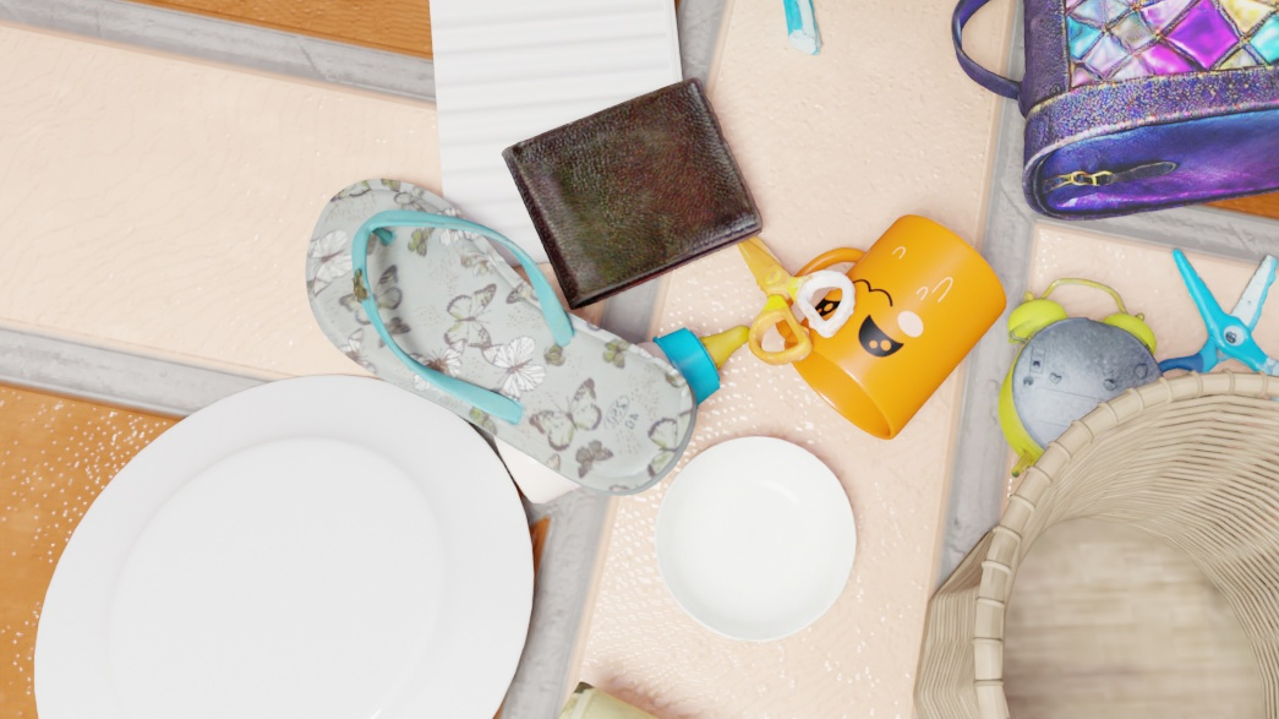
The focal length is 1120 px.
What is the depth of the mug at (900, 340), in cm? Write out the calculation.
Edges: (953, 231), (815, 391)
True size ≈ 11.6 cm
Size in pixels = √((953 - 815)² + (391 - 231)²) = 211 px
Depth = focal length × true size / size in pixels = 1120 × 11.6 / 211 = 61.6 cm
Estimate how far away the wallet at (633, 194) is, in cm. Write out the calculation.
Edges: (534, 230), (729, 146)
True size ≈ 12.0 cm
Size in pixels = √((729 - 534)² + (230 - 146)²) = 212 px
Depth = focal length × true size / size in pixels = 1120 × 12.0 / 212 = 63.4 cm
